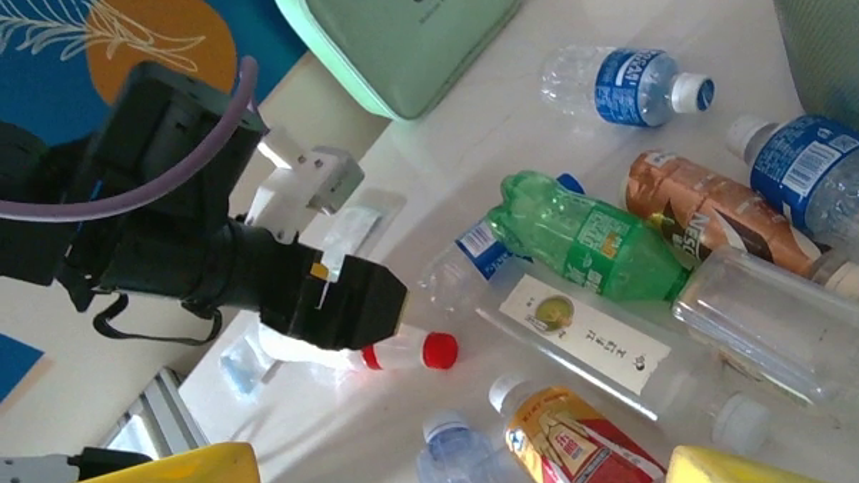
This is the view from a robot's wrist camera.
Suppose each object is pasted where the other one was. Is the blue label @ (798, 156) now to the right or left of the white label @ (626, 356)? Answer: left
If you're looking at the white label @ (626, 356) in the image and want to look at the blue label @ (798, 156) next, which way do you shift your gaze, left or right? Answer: right
